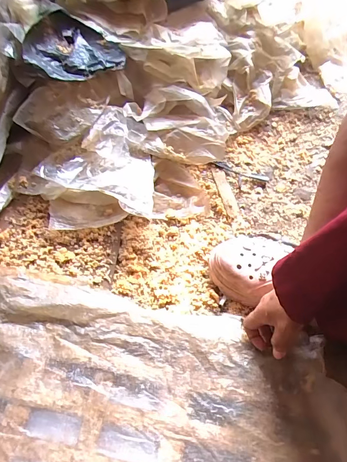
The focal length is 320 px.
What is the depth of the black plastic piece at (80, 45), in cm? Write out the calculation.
Opposite edges: (41, 19), (123, 68)
Physical size: about 18.4 cm
Size in pixels = sqrt((123 - 41)^2 + (68 - 19)^2) = 96 px
Depth = focal length * physical size / size in pixels = 320 * 18.4 / 96 = 61.3 cm
